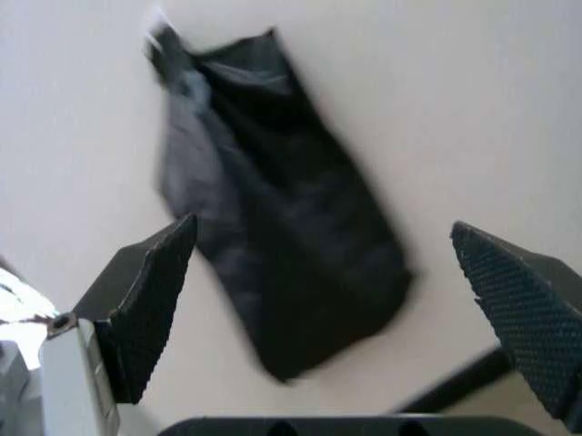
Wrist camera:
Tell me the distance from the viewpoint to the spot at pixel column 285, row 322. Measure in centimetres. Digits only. 54.3
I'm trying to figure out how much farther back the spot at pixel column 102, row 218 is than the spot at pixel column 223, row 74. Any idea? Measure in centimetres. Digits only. 14.6
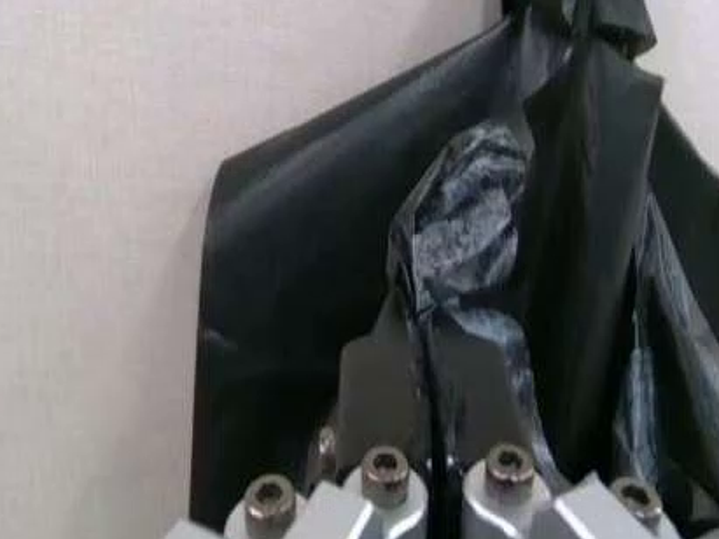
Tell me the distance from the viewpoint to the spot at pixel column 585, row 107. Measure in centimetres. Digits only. 18.7
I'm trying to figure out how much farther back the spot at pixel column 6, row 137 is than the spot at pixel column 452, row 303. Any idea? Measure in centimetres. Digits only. 7.5
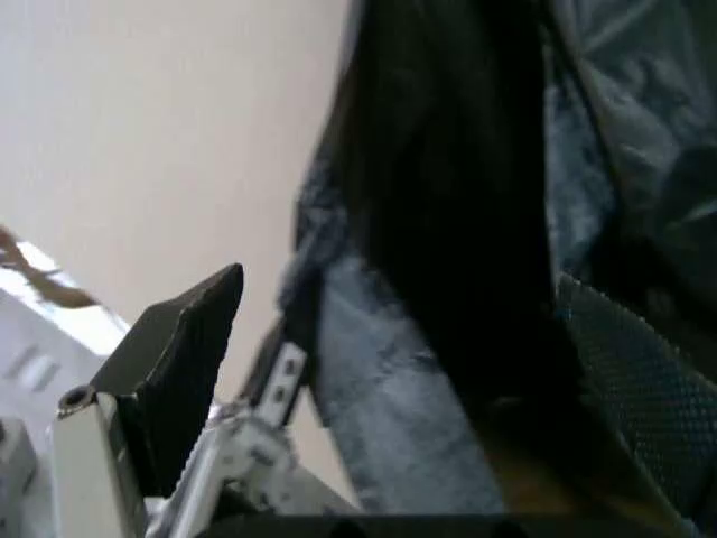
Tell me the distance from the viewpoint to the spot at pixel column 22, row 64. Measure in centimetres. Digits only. 32.9
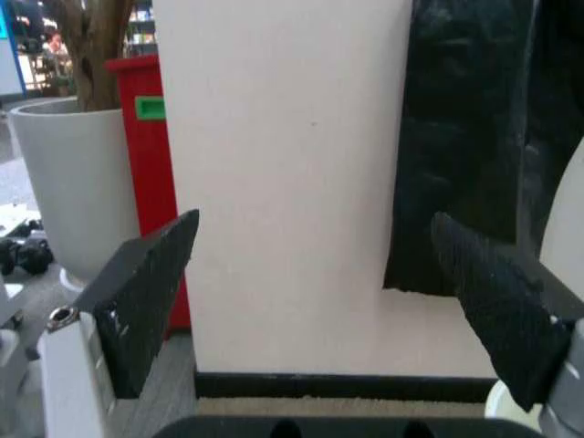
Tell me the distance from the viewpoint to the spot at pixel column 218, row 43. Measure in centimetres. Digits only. 50.9
